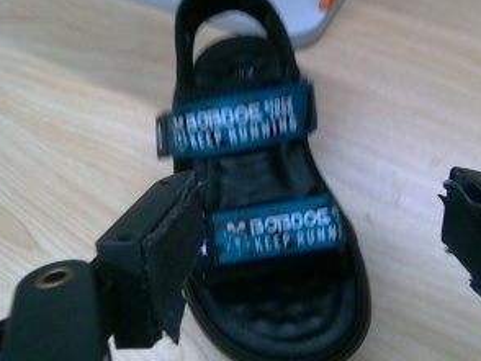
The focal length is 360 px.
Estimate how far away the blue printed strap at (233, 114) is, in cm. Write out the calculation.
Real size ~ 2.0 cm
Edges: (230, 95), (240, 151)
Apparent size = sqrt((240 - 230)**2 + (151 - 95)**2) = 57 px
Depth = focal length * real size / apparent size = 360 * 2.0 / 57 = 12.6 cm
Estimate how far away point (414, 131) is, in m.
0.217
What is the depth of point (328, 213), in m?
0.134
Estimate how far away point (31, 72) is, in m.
0.257
